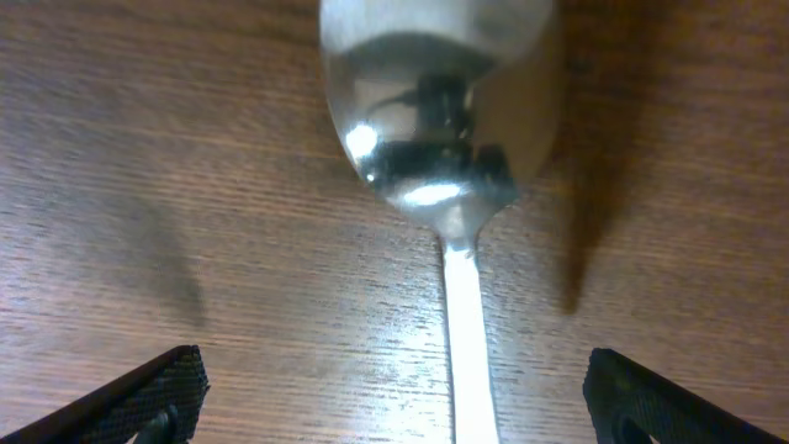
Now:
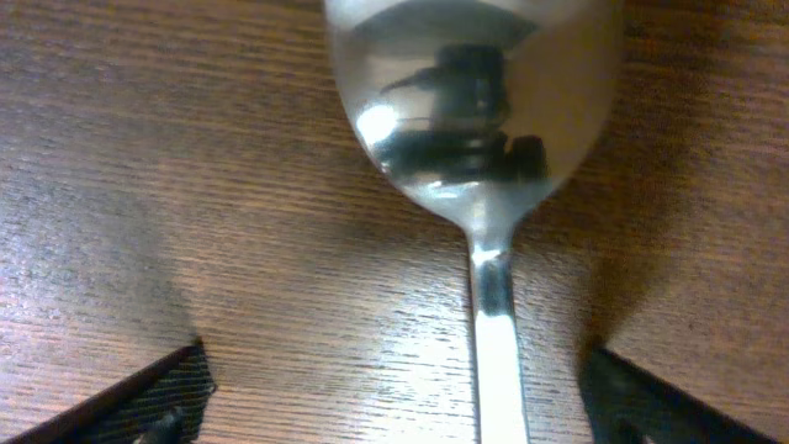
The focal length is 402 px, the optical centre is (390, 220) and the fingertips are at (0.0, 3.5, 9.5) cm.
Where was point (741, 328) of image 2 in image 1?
[676, 316]
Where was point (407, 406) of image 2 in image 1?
[390, 386]
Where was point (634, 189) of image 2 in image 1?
[583, 198]
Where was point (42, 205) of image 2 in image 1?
[64, 209]
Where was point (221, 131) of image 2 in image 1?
[227, 146]
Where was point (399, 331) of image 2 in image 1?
[383, 319]
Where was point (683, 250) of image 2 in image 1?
[625, 249]
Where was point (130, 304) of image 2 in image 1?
[141, 297]
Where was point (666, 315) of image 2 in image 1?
[612, 304]
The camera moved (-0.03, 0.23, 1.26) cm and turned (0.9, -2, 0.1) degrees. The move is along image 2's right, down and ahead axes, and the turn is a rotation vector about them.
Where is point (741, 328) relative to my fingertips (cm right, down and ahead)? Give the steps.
In image 1: (676, 316)
Lens distortion: small
Without the rotation = (676, 316) rotated by (-0.9, 2, -0.1) degrees = (699, 325)
Shift in x = 699 - 741 = -42 px
Pixels from centre = 699 - 390 = 309 px
Depth = (focal length * move right - pixels from centre * move ahead) / shift = (402 * (-0.03) - 309 * 1.26) / (-42) = (-12.06 - 389.34) / (-42) = -401.4 / (-42) = 9.6 cm
Right of the camera ~ 8.5 cm
Down from the camera ~ 2.6 cm
Offset = (right, down, depth) - fingertips = (8.5, 2.6, 9.6) - (0.0, 3.5, 9.5) = (8.5, -0.9, 0.1) cm
Would the fingertips close on that exact spot? no
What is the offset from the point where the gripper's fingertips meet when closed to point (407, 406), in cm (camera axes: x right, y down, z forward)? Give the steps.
In image 1: (390, 386)
Lens distortion: small
Without the rotation = (390, 386) rotated by (-0.9, 2, -0.1) degrees = (404, 394)
Shift in y = 394 - 406 = -12 px
Pixels from centre = 394 - 220 = 174 px
Depth = (focal length * move down - pixels from centre * move ahead) / shift = (402 * 0.23 - 174 * 1.26) / (-12) = (92.46 - 219.24) / (-12) = -126.78 / (-12) = 10.6 cm
Right of the camera = (x - centre x) * depth / focal length = (407 - 390) * 10.6 / 402 = 0.4 cm
Down from the camera = (y - centre y) * depth / focal length = (406 - 220) * 10.6 / 402 = 4.9 cm
Offset = (right, down, depth) - fingertips = (0.4, 4.9, 10.6) - (0.0, 3.5, 9.5) = (0.4, 1.4, 1.1) cm
Would the fingertips close on that exact spot? maybe
